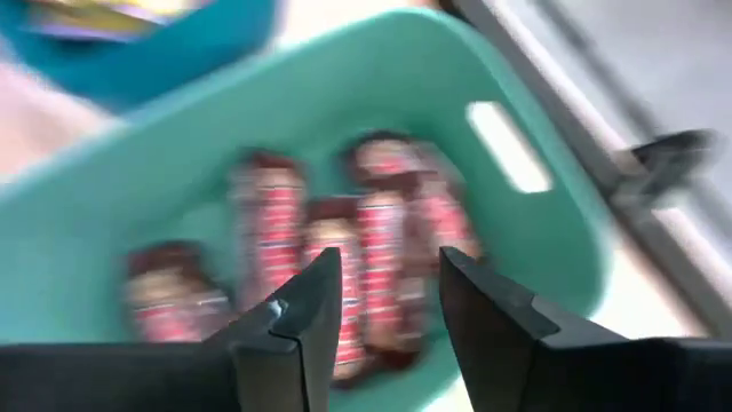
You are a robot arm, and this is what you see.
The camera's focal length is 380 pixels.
Input: Should you shift left or right to be lined up with the blue bin at <118, 74>?
Output: left
Input: Give the straight-line distance between the teal bin at <395, 73> and the tool tip.
Output: 4.0 inches
Input: In the gripper frame, how far must I translate up or down so I'm aligned with the blue bin at <118, 74>?
Output: 2.0 inches up
Input: What's the left-right separation from the fingertips to the brown payday bar at <181, 308>?
Output: 3.5 inches to the left
Input: find the forward offset of the blue bin at <118, 74> from the fingertips along the approach axis
Output: 2.6 inches
Input: In the wrist camera's image, what's the vertical gap between the brown payday bar at <181, 308> and the gripper's pointing direction?
Output: 1.7 inches down
Input: What's the remaining forward stroke to the brown payday bar at <181, 308>?
Output: 1.5 inches
